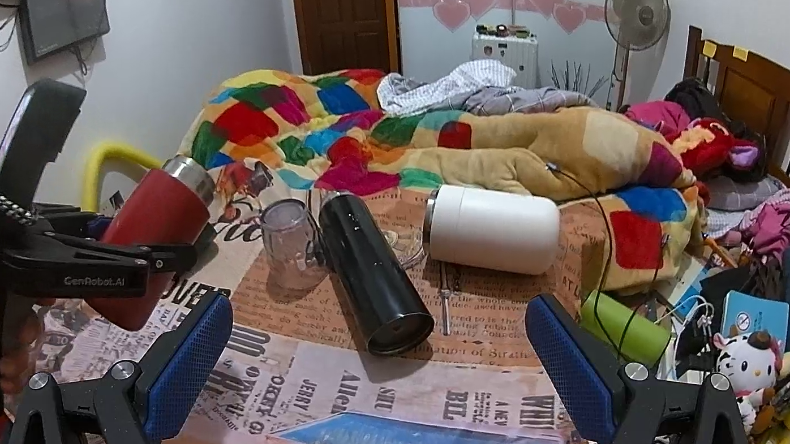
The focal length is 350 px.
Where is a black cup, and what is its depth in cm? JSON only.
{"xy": [373, 272], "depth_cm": 31.5}
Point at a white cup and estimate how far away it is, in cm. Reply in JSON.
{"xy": [492, 229], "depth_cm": 32.8}
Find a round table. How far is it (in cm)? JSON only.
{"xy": [387, 396], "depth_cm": 26.9}
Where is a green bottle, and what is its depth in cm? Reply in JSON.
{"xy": [622, 328], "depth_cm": 39.3}
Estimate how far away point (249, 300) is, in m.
0.372
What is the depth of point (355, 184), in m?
0.704
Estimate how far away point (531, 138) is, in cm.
67.7
